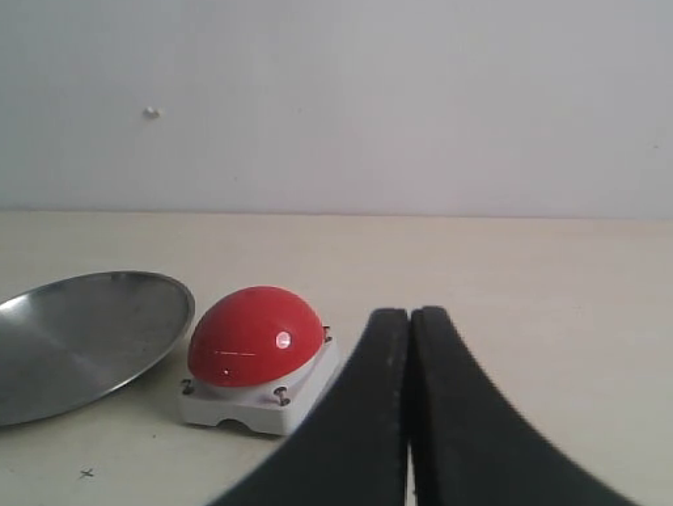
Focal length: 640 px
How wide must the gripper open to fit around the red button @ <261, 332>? 0.087 m
